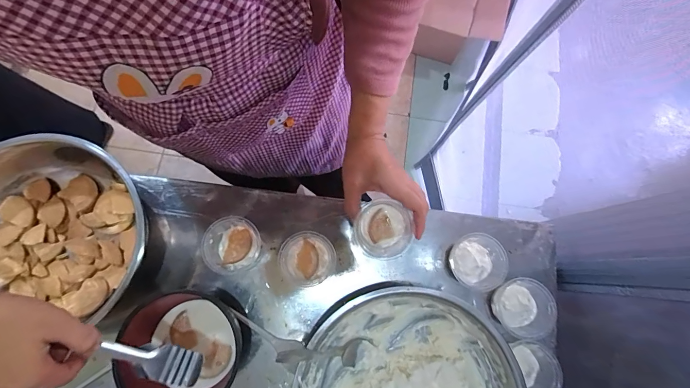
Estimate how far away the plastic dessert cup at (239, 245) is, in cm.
45.6
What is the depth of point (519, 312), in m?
0.426
